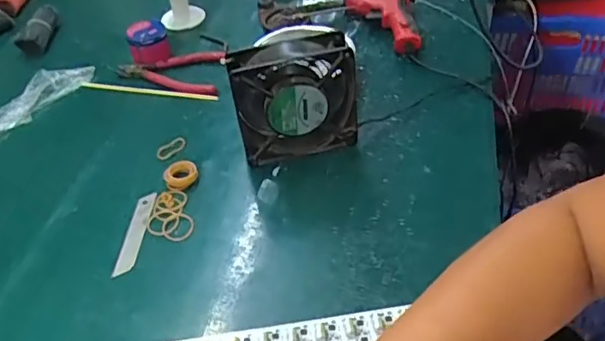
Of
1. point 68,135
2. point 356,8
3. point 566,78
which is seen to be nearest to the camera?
point 68,135

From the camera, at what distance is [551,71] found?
126.6 cm

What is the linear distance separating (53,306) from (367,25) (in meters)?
0.533

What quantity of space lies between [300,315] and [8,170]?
385 mm

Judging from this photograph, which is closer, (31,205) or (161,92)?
(31,205)

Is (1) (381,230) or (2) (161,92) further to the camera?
(2) (161,92)

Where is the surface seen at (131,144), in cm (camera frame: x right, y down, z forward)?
(-19.2, -2.9, 61.8)

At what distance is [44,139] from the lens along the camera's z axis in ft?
2.125

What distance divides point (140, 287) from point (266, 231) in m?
0.122

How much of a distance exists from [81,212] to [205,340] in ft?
0.672

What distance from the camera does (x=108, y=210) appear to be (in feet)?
1.823

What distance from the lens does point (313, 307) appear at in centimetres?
45.2

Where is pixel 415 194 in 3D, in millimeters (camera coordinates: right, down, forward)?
(107, 23, 525)

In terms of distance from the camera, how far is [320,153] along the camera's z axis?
582mm

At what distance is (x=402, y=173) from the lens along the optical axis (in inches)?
21.74

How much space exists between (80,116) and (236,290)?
0.336 metres

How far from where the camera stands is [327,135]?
57.6cm

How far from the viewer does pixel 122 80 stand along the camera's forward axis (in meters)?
0.713

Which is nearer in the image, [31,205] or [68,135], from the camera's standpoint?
[31,205]

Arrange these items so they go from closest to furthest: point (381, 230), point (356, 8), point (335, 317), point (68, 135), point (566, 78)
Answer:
point (335, 317)
point (381, 230)
point (68, 135)
point (356, 8)
point (566, 78)

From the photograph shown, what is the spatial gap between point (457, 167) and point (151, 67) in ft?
1.343

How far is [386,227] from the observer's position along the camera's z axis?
502mm

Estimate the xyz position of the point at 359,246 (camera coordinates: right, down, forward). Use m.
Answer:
(0.051, 0.068, 0.494)
